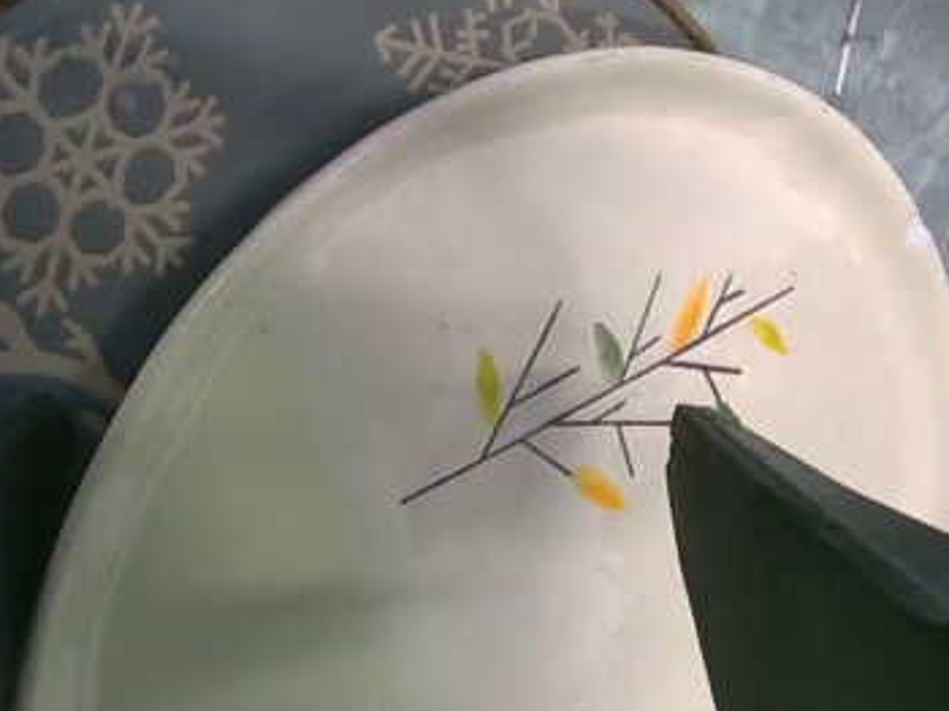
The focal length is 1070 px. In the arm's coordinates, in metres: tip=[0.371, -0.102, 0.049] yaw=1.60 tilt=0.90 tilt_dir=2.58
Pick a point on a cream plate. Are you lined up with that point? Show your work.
Cream plate: at (367, 682)
Going straight down, the gripper lands at: (301, 396)
Offset right in the picture: about 0.012 m
Offset up in the picture: about -0.050 m
Picture right, in the arm's axes = (cos(yaw), sin(yaw)) = (cos(1.60), sin(1.60)) = (-0.029, 1.000)
Picture up, in the arm's axes = (-sin(yaw), cos(yaw)) = (-1.000, -0.029)
Move = offset right * picture right + offset up * picture up = 0.012 * (-0.029, 1.000) + (-0.050) * (-1.000, -0.029) = (0.050, 0.013) m
Goal = tip + move = (0.371, -0.102) + (0.050, 0.013) = (0.421, -0.089) m
Distance to move = sqrt(0.050^2 + 0.013^2) = 0.052 m
Lined up (within 0.02 m)? 0.052 >= 0.02, so no
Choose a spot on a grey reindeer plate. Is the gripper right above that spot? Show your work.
Grey reindeer plate: at (12, 210)
Going straight down, the gripper lands at: (301, 396)
Offset right in the picture: about -0.040 m
Offset up in the picture: about 0.030 m
Picture right, in the arm's axes = (cos(yaw), sin(yaw)) = (cos(1.60), sin(1.60)) = (-0.029, 1.000)
Picture up, in the arm's axes = (-sin(yaw), cos(yaw)) = (-1.000, -0.029)
Move = offset right * picture right + offset up * picture up = -0.040 * (-0.029, 1.000) + 0.030 * (-1.000, -0.029) = (-0.029, -0.041) m
Goal = tip + move = (0.371, -0.102) + (-0.029, -0.041) = (0.342, -0.143) m
Distance to move = sqrt((-0.029)^2 + (-0.041)^2) = 0.050 m
Lined up (within 0.02 m)? 0.050 >= 0.02, so no
